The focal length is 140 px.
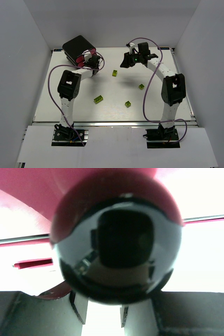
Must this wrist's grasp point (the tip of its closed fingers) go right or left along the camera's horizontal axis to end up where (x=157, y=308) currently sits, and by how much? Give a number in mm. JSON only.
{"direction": "right", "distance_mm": 19}

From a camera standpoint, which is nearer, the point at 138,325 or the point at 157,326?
the point at 157,326

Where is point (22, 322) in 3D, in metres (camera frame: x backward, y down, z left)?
(-0.041, 0.021, 0.026)

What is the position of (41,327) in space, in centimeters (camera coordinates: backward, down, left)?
(-5.2, 2.8, 2.6)

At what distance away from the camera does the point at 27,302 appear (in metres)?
0.04

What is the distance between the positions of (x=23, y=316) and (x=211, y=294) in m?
0.05

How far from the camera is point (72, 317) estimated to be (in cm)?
8.0

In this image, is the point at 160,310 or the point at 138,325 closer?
the point at 160,310

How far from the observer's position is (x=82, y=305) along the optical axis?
0.11m

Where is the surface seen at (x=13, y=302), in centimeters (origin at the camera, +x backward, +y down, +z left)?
(-3.7, 1.3, 2.6)

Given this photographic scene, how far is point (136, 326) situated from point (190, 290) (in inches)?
6.36

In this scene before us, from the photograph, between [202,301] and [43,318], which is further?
[43,318]

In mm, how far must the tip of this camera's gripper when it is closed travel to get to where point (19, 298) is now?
112

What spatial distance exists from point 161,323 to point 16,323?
1.58 inches

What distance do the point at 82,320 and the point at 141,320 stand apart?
69 mm

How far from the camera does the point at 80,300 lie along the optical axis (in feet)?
0.34

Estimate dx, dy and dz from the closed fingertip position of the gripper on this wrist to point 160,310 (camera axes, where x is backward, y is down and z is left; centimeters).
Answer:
(11.3, -0.2, -1.9)

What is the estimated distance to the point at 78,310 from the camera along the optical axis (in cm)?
9.3

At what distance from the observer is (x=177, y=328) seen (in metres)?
0.03

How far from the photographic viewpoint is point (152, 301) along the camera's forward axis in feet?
0.13

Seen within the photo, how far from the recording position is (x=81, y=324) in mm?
107

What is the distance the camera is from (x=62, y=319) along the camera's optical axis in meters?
0.07
